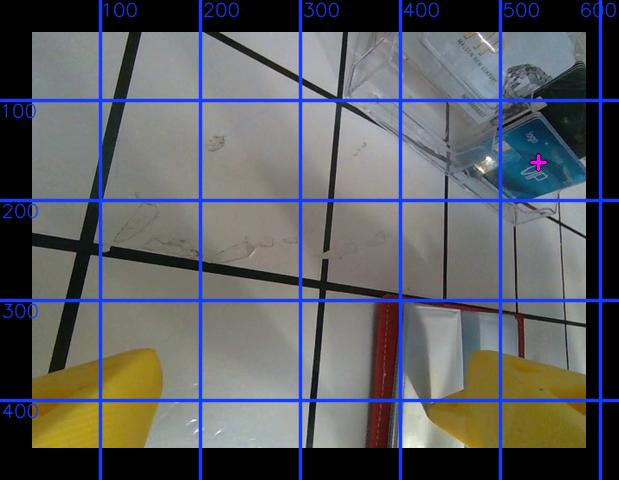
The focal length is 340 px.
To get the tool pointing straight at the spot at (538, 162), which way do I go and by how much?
15.9cm right / 1.7cm up
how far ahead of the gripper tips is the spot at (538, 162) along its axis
16.8cm
